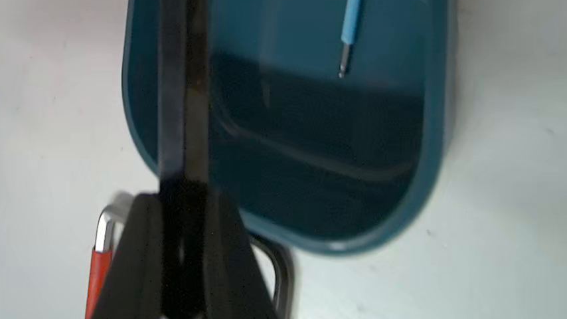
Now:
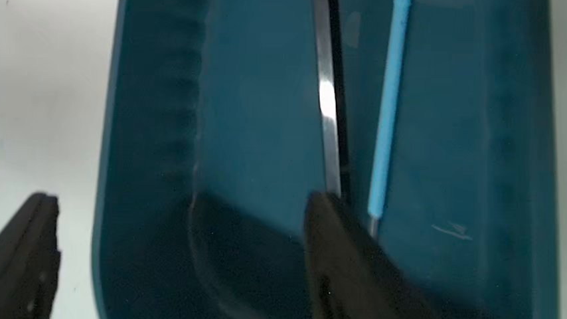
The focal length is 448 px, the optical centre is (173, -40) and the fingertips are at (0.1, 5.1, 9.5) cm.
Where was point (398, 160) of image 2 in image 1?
out of view
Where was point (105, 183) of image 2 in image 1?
[131, 25]
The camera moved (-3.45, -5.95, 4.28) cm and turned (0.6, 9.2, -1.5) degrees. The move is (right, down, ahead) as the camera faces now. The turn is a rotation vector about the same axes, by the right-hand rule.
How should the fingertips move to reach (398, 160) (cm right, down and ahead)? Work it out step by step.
In image 1: out of view, so can't triangulate
Estimated depth ≈ 19.3 cm
Right of the camera ≈ 9.7 cm
Down from the camera ≈ 8.0 cm
Offset = (right, down, depth) − fingertips = (9.7, 8.0, 19.3) − (0.1, 5.1, 9.5) = (9.6, 2.9, 9.8) cm
Would closing now pinch that exact spot? no
